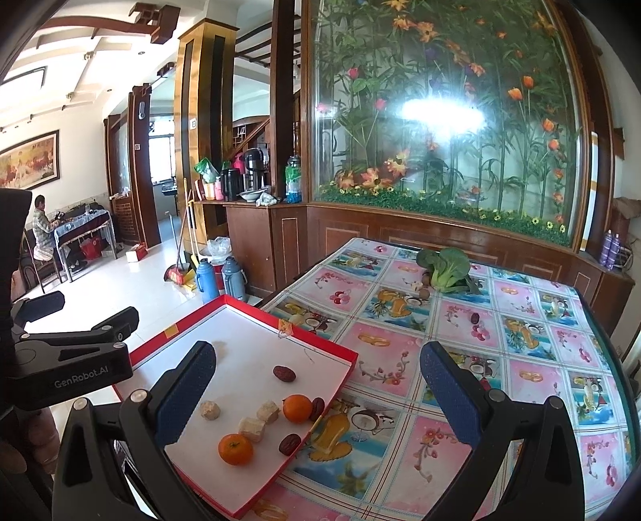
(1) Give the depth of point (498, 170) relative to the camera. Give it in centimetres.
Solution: The depth is 102.8 centimetres.
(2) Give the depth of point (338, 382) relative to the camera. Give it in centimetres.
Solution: The depth is 30.2 centimetres.
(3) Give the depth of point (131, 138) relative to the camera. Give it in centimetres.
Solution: The depth is 233.9 centimetres.
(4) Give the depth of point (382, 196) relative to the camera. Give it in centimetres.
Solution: The depth is 138.6 centimetres.
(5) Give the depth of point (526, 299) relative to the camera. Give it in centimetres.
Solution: The depth is 45.3 centimetres.
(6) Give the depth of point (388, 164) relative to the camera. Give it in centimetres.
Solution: The depth is 128.7 centimetres.
